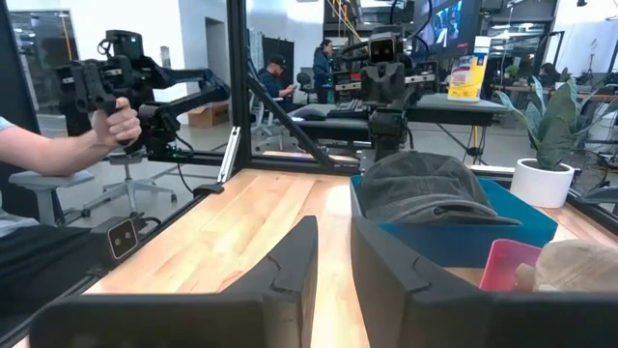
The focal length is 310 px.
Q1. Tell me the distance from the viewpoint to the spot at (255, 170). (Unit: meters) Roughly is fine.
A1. 0.80 m

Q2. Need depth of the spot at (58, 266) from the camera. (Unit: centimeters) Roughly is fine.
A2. 44 cm

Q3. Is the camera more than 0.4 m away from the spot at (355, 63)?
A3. yep

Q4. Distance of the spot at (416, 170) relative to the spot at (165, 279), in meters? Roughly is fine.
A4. 0.36 m

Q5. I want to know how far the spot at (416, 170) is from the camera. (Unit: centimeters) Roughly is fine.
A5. 44 cm

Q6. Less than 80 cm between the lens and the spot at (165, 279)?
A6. yep

